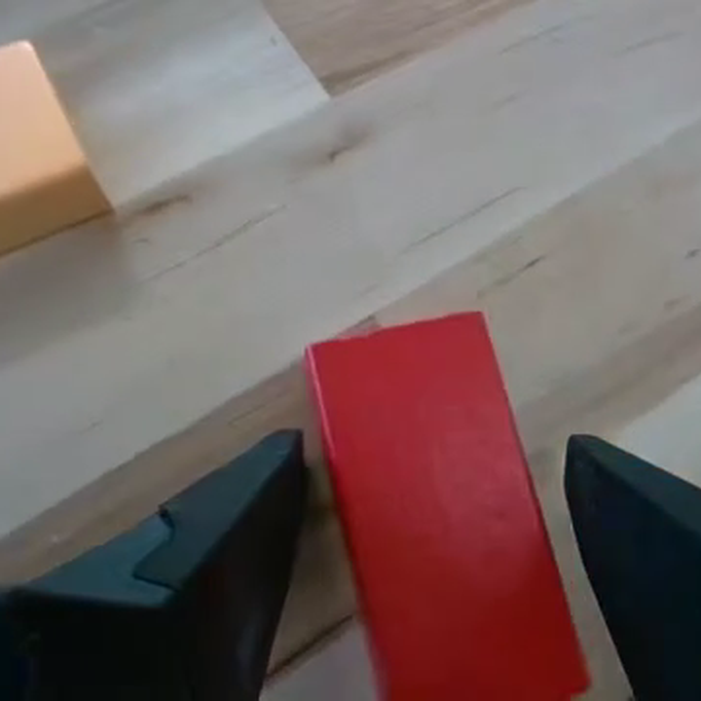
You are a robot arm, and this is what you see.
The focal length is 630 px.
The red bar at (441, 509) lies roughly 0.018 metres from the fingertips.
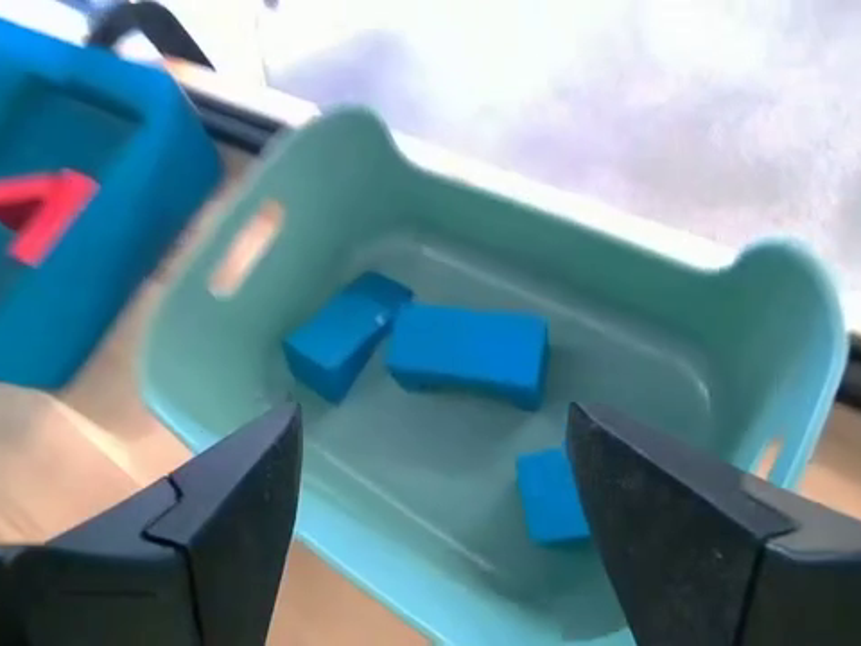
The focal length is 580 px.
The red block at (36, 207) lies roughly 0.350 metres from the fingertips.
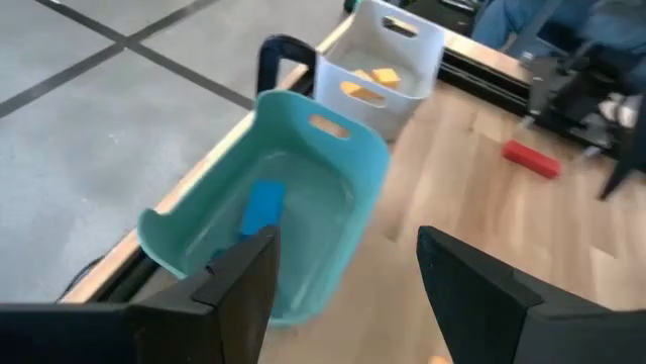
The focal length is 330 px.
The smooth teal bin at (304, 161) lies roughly 0.270 metres from the fingertips.
